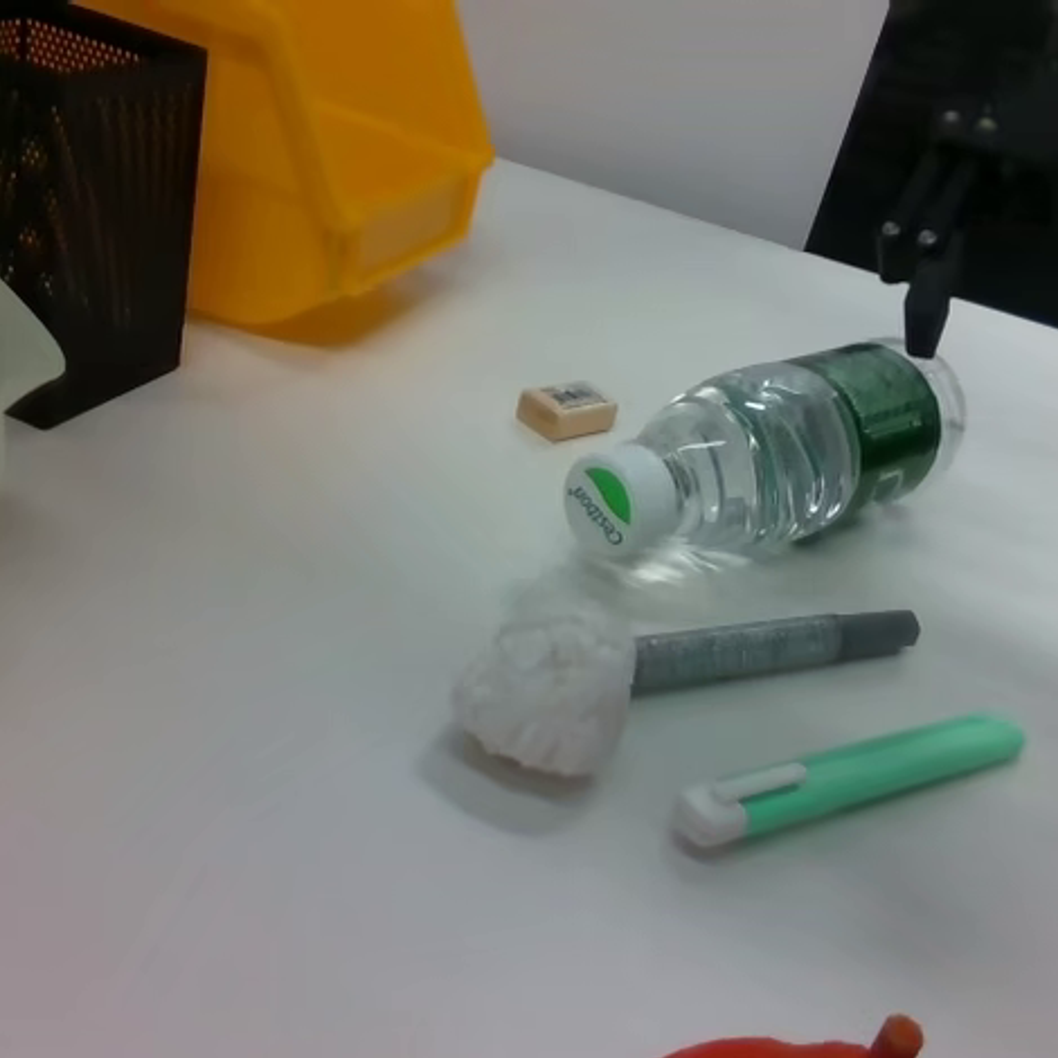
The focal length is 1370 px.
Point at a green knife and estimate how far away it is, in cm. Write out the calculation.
Position in the image: (845, 782)
Opposite edges: (838, 747), (853, 806)
Apparent size = √((853 - 838)² + (806 - 747)²) = 61 px
Real size ≈ 1.5 cm
Depth = focal length × real size / apparent size = 1370 × 1.5 / 61 = 33.7 cm
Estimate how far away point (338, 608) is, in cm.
38.1
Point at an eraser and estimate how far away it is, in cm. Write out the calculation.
Position in the image: (563, 410)
Opposite edges: (519, 417), (615, 407)
Apparent size = √((615 - 519)² + (417 - 407)²) = 97 px
Real size ≈ 3.7 cm
Depth = focal length × real size / apparent size = 1370 × 3.7 / 97 = 52.3 cm
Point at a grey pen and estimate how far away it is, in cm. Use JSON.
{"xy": [770, 651], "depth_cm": 39.1}
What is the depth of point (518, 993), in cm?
27.8
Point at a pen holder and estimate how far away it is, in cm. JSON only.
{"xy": [34, 192], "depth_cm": 39.2}
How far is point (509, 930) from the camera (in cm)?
29.3
